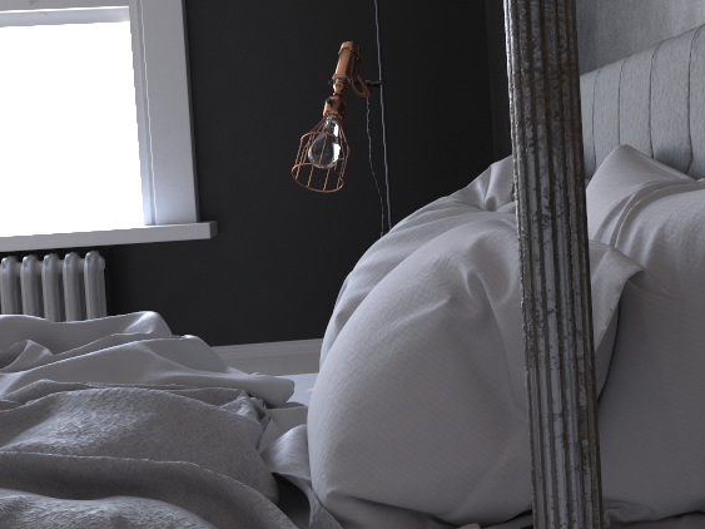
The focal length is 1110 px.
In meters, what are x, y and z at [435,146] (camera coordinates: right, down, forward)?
(0.39, -0.56, 5.23)

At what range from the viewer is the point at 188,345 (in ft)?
7.66

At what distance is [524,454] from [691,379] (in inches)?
9.0

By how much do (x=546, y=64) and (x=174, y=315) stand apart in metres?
4.87

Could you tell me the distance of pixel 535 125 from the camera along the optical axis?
1.65ft

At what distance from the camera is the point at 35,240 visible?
494 cm

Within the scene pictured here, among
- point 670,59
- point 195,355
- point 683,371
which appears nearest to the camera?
point 683,371

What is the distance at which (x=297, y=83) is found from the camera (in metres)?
5.20

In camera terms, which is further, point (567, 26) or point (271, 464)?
point (271, 464)

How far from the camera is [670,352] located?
1.37m

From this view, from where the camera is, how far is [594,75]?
253 centimetres

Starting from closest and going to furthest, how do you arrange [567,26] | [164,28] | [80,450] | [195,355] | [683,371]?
1. [567,26]
2. [683,371]
3. [80,450]
4. [195,355]
5. [164,28]

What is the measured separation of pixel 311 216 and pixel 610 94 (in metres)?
3.01

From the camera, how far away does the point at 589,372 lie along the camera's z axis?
51cm

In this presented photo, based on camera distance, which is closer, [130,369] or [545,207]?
[545,207]

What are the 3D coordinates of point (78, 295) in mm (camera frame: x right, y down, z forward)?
(-1186, 130, 4980)

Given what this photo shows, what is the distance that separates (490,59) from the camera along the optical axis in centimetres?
515

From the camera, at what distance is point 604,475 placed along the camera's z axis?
140 centimetres

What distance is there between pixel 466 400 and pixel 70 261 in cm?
374

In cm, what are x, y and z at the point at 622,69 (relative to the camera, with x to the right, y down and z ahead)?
(56, -40, 224)

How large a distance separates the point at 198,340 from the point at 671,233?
4.08 ft

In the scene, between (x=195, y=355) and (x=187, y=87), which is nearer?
(x=195, y=355)

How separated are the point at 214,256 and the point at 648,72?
343 cm
